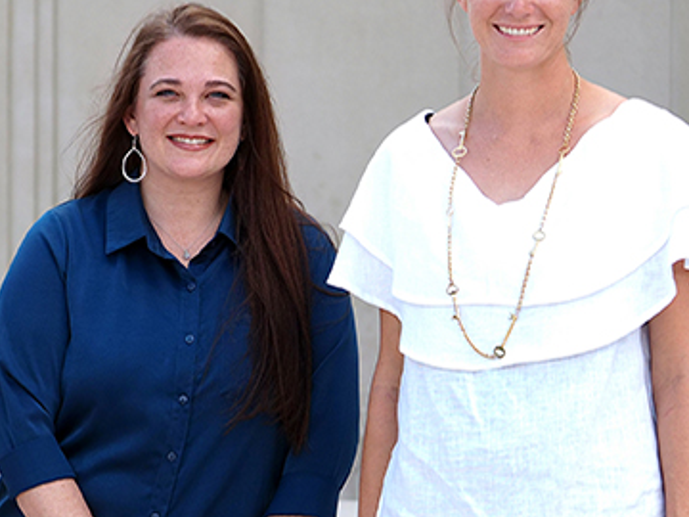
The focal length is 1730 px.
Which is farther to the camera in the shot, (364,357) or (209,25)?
(364,357)

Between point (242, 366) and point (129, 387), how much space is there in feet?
0.68

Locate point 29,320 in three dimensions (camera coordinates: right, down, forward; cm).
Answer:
(-57, 11, 312)

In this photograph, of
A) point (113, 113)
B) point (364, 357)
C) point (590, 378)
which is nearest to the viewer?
point (590, 378)

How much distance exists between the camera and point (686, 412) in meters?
2.78

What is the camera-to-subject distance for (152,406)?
10.2ft

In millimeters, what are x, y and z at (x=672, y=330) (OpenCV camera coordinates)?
(515, 113, 2795)

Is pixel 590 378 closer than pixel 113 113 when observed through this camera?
Yes

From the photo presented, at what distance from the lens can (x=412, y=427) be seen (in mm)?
2891

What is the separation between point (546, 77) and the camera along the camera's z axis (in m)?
2.90

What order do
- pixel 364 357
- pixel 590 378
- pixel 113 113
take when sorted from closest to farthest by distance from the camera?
pixel 590 378, pixel 113 113, pixel 364 357

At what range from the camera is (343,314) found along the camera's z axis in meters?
3.30

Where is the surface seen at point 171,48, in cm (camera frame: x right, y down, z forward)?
(-32, -39, 319)

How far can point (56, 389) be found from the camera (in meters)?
3.13

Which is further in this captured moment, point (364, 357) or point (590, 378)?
point (364, 357)

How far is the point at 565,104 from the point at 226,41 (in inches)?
26.2

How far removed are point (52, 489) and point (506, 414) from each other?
85 cm

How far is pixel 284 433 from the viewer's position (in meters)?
3.21

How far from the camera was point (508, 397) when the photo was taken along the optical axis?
2.79 meters

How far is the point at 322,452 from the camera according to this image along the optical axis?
3235 mm

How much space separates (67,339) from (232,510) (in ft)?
1.43

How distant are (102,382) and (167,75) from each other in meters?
0.57
